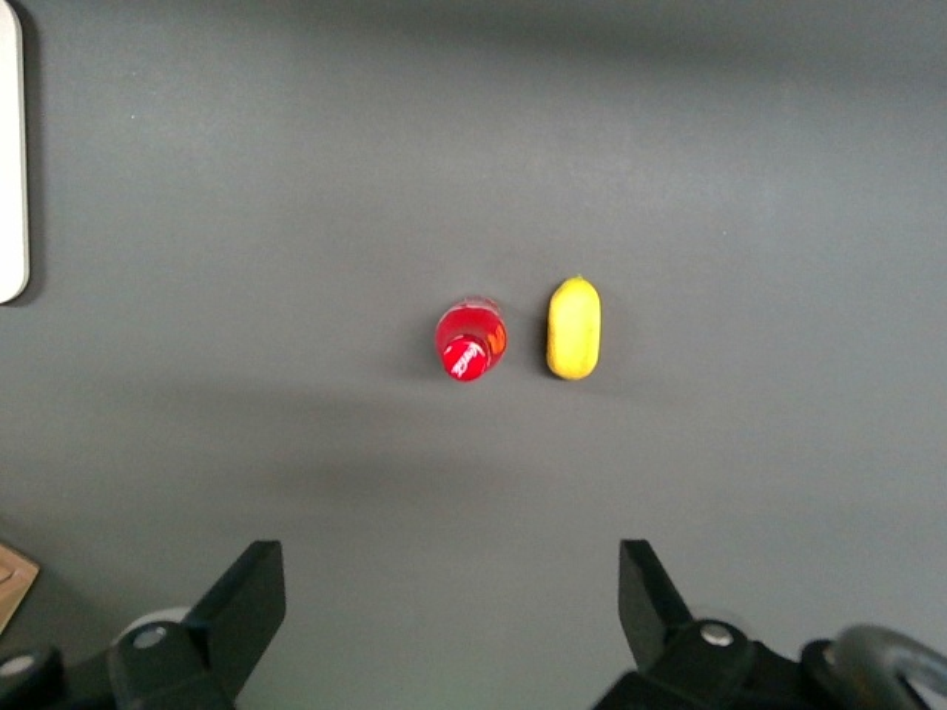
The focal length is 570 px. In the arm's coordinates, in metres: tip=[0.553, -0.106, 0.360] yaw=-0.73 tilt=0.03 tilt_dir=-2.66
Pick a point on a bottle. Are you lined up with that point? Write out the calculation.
Bottle: pixel (471, 332)
Going straight down, the gripper lands at: (476, 350)
Error right in the image ≈ 0.001 m
Error up in the image ≈ 0.035 m
Image right, in the arm's axes = (cos(yaw), sin(yaw)) = (cos(-0.73), sin(-0.73)) = (0.745, -0.667)
Image up, in the arm's axes = (-sin(yaw), cos(yaw)) = (0.667, 0.745)
Move = error right × image right + error up × image up = 0.001 × (0.745, -0.667) + 0.035 × (0.667, 0.745) = (0.024, 0.025) m
Target = tip + move = (0.553, -0.106) + (0.024, 0.025) = (0.577, -0.081) m
Distance to move = √(0.024² + 0.025²) = 0.035 m
Lined up (within 0.02 m)? 0.035 ≥ 0.02, so no
